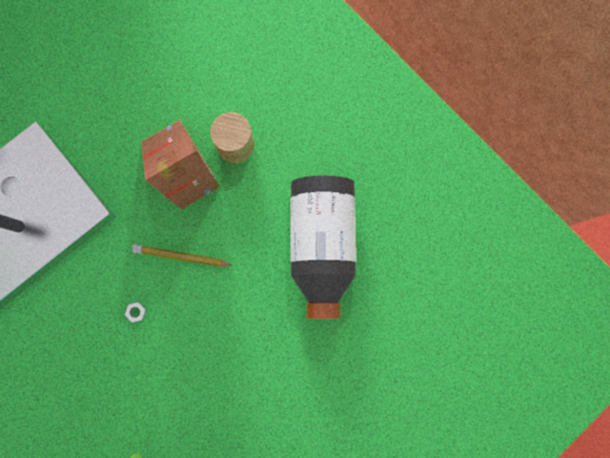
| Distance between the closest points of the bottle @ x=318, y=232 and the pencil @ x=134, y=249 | 5.9 cm |
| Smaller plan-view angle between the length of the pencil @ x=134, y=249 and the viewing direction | 82 deg |
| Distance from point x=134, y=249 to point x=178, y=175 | 11.6 cm |
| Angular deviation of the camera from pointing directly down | 8 deg |
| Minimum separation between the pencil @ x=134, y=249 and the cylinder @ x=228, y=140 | 9.4 cm |
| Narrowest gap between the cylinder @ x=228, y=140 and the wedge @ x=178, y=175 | 1.6 cm |
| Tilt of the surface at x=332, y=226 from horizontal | 14 deg |
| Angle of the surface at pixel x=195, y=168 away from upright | 0 deg |
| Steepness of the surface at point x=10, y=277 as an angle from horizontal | 0 deg |
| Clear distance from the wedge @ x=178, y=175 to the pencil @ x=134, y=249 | 4.0 cm |
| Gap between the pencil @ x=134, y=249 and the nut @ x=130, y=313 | 4.5 cm |
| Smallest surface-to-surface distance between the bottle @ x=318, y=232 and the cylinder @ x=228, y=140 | 5.2 cm |
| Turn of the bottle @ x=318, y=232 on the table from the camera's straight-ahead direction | 2 deg |
